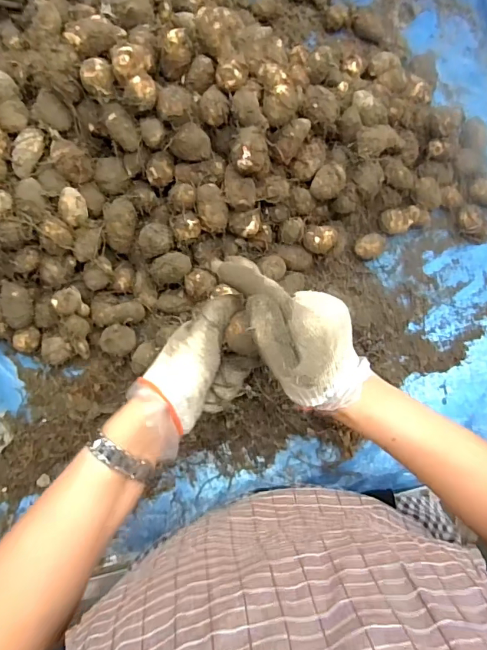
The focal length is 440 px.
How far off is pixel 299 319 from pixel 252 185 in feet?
0.82

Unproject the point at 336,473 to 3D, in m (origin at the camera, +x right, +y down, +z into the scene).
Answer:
(0.115, 0.183, 0.547)

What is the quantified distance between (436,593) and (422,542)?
0.158ft

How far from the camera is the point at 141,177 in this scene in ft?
1.79

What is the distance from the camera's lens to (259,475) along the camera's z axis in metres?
0.55

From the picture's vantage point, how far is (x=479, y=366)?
1.944ft

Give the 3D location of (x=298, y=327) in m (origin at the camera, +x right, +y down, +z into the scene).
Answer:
(0.042, 0.002, 0.342)

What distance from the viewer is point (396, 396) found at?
0.39 metres

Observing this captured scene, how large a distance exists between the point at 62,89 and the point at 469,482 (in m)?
0.56

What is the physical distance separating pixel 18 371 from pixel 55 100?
332 mm

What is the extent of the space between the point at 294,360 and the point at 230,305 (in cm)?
7.2

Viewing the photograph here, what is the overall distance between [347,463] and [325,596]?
0.31 metres

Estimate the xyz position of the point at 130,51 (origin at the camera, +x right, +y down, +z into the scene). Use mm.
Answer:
(-119, -288, 466)

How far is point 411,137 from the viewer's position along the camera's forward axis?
1.994 ft

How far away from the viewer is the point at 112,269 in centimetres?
57.8

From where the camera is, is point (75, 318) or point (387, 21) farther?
point (387, 21)

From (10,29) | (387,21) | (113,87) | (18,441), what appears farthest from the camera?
(387,21)

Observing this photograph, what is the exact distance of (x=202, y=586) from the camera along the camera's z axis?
0.27 metres

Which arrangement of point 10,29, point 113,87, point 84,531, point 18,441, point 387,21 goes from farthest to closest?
point 387,21 > point 10,29 > point 18,441 > point 113,87 > point 84,531

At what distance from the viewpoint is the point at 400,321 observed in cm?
60.2

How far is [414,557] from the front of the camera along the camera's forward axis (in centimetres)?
27.3

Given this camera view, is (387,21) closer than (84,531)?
No

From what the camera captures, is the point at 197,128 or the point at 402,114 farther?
the point at 402,114
